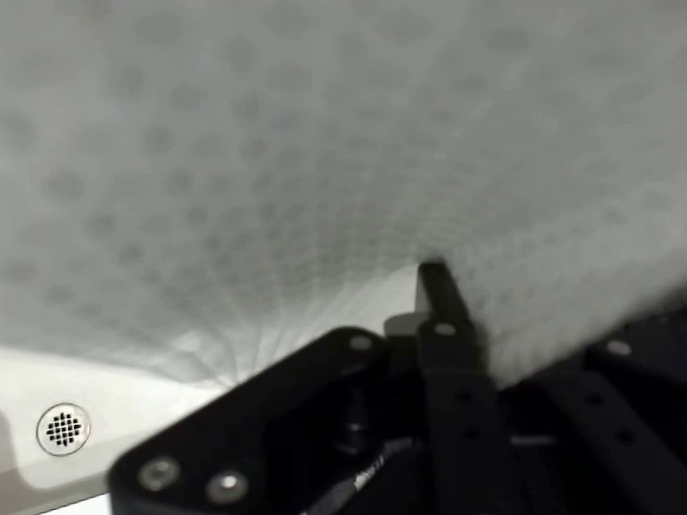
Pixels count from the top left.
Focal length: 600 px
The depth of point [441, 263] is 16.5 centimeters.
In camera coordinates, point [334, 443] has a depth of 12.4 centimeters.
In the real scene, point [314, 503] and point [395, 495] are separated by 3.0 centimeters, point to point.
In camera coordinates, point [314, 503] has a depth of 11.1 centimeters.
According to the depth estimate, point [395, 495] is 8.6 centimeters from the camera.
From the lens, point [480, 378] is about 10.4 centimeters away.
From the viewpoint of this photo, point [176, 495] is 8.3 centimeters away.
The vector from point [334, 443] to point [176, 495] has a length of 4.6 centimeters.
